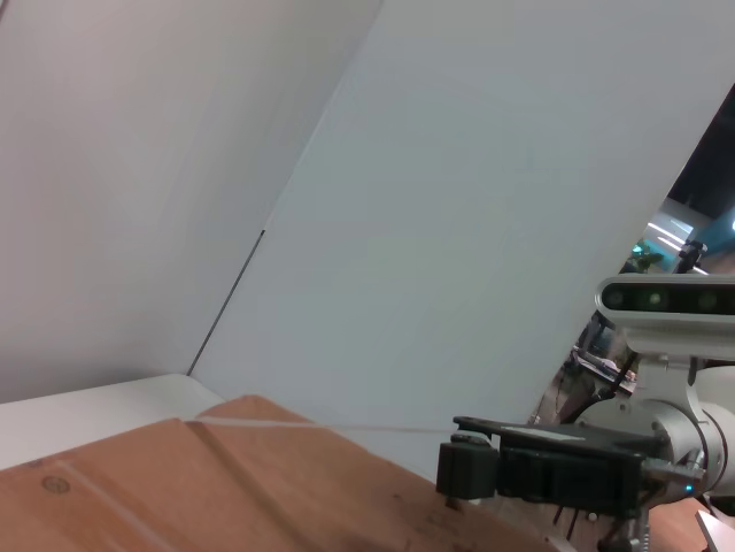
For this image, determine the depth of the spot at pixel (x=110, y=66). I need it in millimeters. Approximately 609 mm.
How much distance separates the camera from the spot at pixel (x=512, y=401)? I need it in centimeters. Approximately 77.0 cm.
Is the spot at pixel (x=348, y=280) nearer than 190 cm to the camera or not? Yes.
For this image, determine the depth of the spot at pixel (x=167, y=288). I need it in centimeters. Approximately 81.7 cm.
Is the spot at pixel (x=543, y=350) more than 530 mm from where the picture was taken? Yes.
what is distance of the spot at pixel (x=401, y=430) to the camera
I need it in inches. Approximately 32.1 in.
